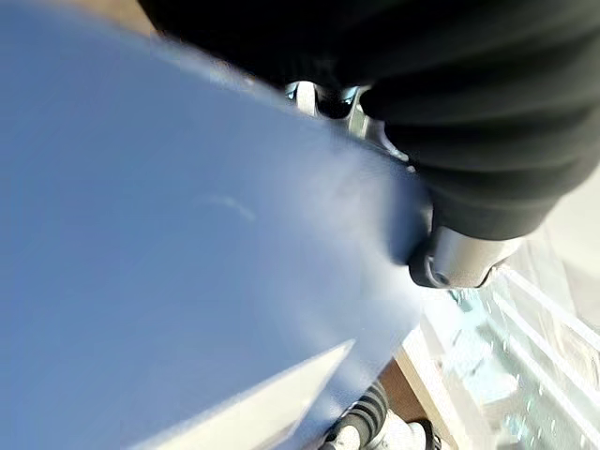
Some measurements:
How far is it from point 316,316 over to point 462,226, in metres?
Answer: About 0.057 m, straight-line.
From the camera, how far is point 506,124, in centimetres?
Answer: The depth is 5.8 cm.
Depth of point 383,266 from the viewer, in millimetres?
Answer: Depth: 115 mm.
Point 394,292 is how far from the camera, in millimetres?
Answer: Maybe 138 mm.
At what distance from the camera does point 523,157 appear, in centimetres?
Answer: Approximately 6.0 cm.
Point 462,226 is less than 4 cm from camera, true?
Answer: No.
